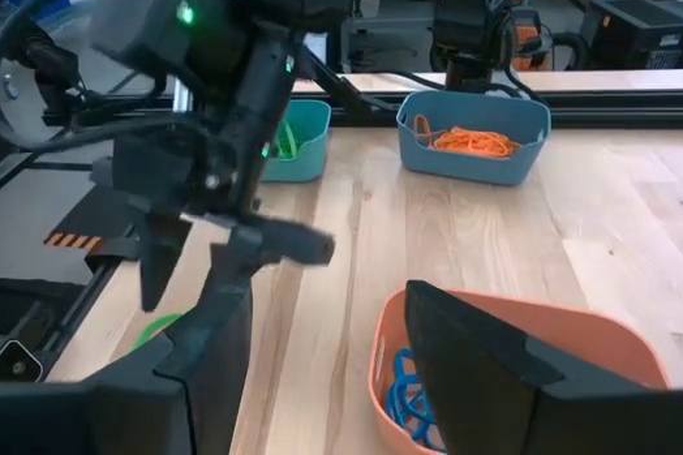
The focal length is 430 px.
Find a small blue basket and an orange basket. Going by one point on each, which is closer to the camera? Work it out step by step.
Small blue basket: pixel (512, 116), depth: about 48.3 cm
Orange basket: pixel (572, 330), depth: about 26.9 cm
Depths: 26.9 < 48.3
Closer: orange basket
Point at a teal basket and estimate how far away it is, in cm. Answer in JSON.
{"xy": [300, 168], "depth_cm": 47.9}
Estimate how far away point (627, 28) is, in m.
1.730
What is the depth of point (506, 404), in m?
0.066
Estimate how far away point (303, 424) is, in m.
0.285
